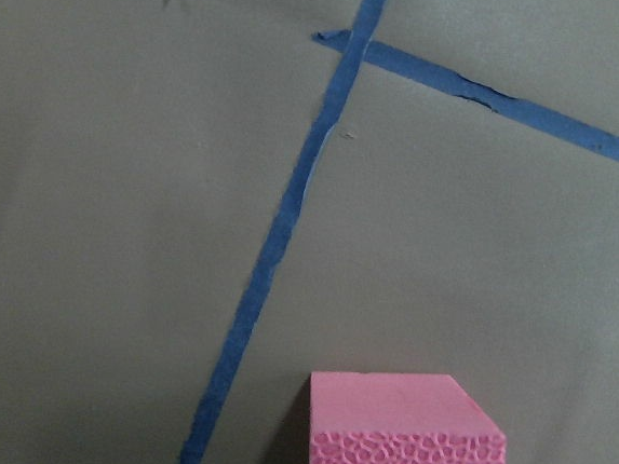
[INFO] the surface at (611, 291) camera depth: 21.4 centimeters.
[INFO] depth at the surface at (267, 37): 21.4 centimeters.
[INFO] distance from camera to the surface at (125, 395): 21.6 centimeters.
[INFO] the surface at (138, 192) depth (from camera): 21.5 centimeters.
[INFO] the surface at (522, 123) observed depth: 21.4 centimeters.
